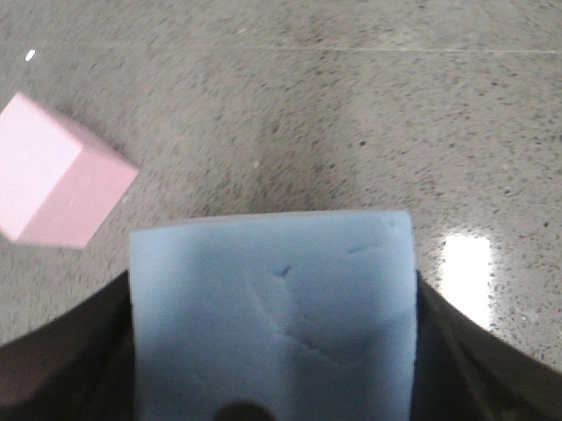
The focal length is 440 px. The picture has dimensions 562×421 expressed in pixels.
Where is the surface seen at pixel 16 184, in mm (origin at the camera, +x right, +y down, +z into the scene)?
(-147, -15, 246)

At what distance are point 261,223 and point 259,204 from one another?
0.621 ft

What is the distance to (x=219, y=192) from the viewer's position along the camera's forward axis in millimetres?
284

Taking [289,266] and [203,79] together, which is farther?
[203,79]

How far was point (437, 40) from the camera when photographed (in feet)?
0.887

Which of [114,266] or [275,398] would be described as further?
[114,266]

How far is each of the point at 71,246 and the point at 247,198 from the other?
0.413 feet

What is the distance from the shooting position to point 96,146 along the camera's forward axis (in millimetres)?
265

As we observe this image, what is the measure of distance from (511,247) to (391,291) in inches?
7.26

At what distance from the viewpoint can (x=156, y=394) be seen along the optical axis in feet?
0.293

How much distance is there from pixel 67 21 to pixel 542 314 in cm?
37.4

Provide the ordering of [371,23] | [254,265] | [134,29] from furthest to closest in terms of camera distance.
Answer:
1. [134,29]
2. [371,23]
3. [254,265]

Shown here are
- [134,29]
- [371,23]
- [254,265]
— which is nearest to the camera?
[254,265]

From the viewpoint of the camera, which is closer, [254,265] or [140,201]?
[254,265]

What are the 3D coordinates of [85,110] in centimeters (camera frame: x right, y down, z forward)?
(-14.0, -7.2, 31.6)

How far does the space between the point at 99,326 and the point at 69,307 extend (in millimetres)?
242

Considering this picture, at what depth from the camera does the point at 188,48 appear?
0.307 meters

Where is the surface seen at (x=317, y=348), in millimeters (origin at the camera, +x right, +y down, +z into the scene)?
(7, 27, 89)

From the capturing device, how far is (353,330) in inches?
3.53

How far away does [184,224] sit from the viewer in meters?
0.090

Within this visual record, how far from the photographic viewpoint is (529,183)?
9.69 inches

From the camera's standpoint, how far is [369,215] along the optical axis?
0.090 m

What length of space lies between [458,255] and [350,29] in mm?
158
